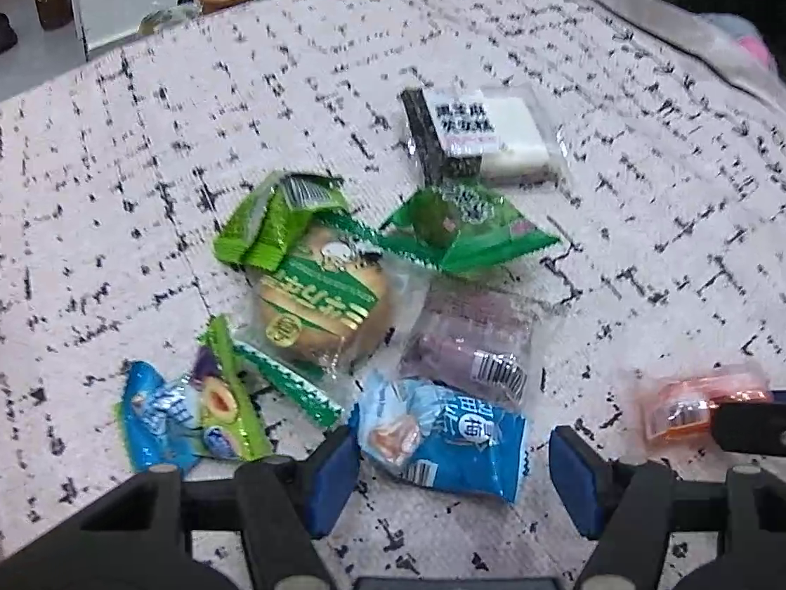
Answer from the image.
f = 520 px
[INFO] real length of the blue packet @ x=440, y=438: 0.058 m
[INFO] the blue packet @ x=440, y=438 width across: 0.032 m
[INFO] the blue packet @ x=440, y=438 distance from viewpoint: 0.159 m
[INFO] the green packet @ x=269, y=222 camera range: 0.194 m
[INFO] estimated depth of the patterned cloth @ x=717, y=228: 0.249 m
